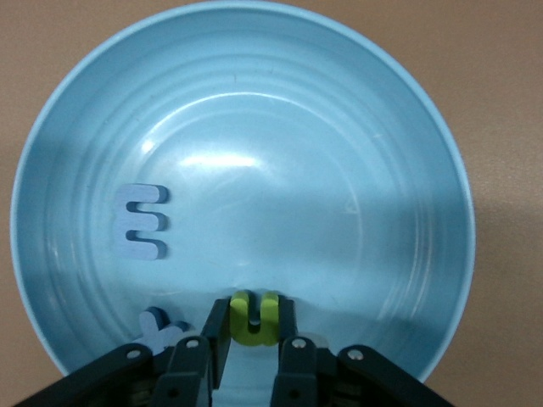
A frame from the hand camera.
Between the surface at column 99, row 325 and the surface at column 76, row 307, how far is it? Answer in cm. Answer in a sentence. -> The Euclidean distance from the surface at column 76, row 307 to the surface at column 99, row 325 measures 1.4 cm.
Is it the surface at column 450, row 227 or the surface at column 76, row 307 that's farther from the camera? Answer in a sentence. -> Measured from the camera, the farther of the surface at column 450, row 227 and the surface at column 76, row 307 is the surface at column 76, row 307.
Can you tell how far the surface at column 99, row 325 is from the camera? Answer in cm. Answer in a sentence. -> The surface at column 99, row 325 has a depth from the camera of 16.5 cm.
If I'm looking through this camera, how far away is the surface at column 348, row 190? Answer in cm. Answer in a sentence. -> The surface at column 348, row 190 sits 15.7 cm from the camera.
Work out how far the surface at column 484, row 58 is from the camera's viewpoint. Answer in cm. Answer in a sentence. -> From where the picture was taken, the surface at column 484, row 58 is about 15.1 cm away.
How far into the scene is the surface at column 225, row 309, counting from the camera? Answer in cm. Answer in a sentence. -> The distance from the camera to the surface at column 225, row 309 is 15.0 cm.
